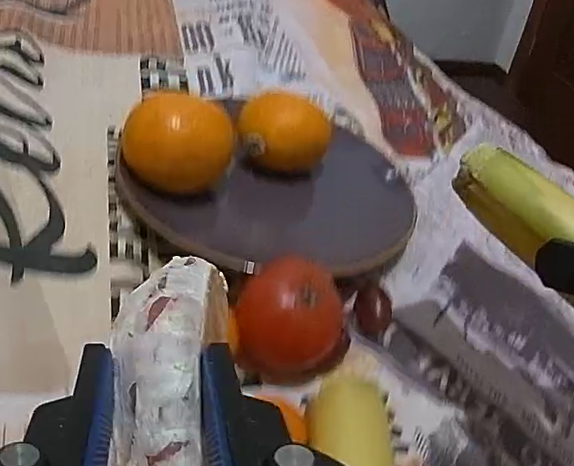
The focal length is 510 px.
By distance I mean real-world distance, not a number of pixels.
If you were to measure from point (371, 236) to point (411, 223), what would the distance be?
1.09 inches

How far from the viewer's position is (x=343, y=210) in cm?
33.7

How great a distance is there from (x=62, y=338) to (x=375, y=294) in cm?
16.2

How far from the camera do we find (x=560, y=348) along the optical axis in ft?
0.980

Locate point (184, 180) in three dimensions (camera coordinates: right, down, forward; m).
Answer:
(-0.058, -0.030, 0.287)

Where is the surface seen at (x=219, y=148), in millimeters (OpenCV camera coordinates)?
(-38, -48, 289)

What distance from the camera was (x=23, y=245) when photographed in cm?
25.0

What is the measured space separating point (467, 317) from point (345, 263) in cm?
8.9

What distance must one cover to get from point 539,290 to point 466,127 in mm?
195

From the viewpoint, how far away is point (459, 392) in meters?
0.254

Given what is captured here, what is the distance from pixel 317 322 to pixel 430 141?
0.895 feet

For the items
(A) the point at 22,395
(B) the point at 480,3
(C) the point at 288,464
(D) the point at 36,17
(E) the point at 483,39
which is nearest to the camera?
(C) the point at 288,464

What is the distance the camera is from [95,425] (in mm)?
81

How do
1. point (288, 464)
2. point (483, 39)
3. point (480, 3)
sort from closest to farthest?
1. point (288, 464)
2. point (480, 3)
3. point (483, 39)

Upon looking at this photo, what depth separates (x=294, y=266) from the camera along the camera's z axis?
227mm

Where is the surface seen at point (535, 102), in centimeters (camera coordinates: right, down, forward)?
(115.5, -56.3, 208.9)

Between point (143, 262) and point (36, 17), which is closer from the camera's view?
point (143, 262)

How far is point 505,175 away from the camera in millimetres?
198

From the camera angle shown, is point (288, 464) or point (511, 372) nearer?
point (288, 464)

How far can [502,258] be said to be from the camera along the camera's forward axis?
35.1cm

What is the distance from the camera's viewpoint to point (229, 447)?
0.081 meters

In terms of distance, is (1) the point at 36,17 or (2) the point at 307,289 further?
(1) the point at 36,17

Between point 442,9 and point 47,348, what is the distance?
204.3 centimetres
